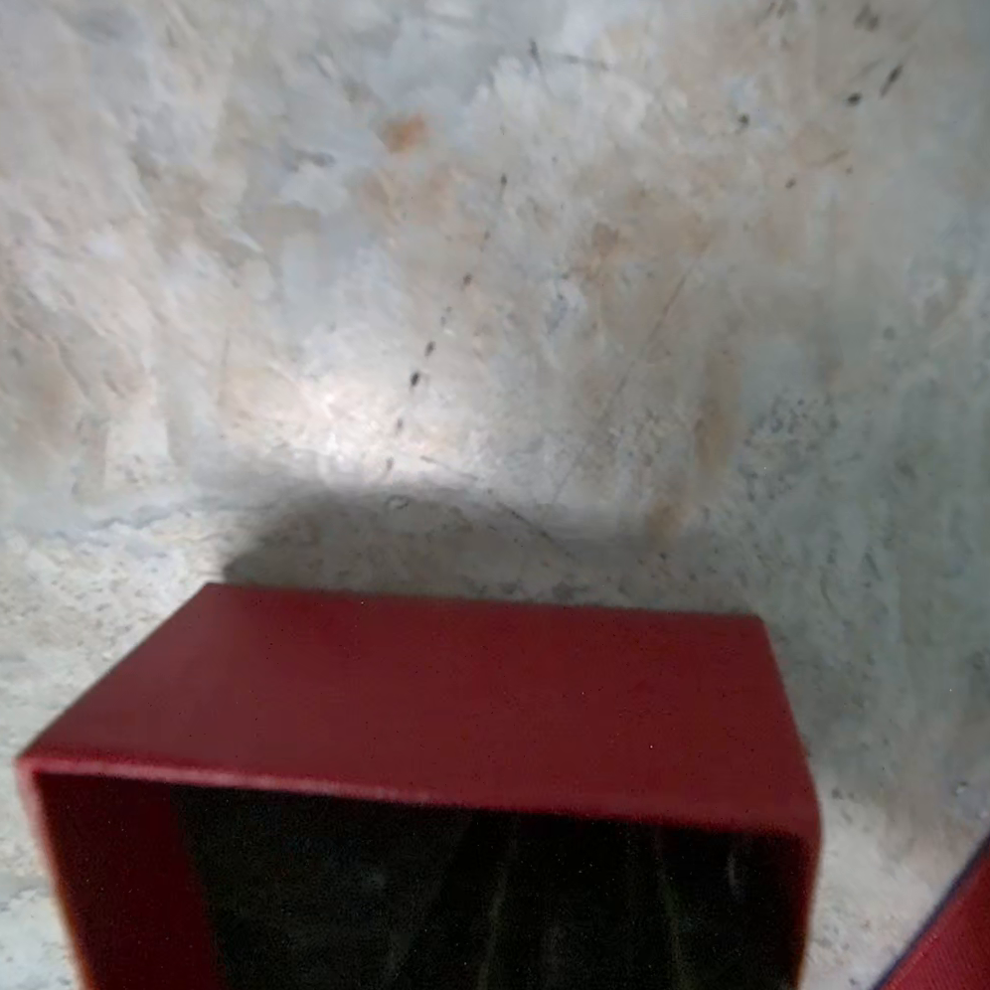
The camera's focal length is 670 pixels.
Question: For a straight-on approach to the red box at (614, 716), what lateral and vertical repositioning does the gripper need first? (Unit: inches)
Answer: 0.2 right / 1.0 up

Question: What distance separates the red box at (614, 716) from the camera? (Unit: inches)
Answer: 2.9

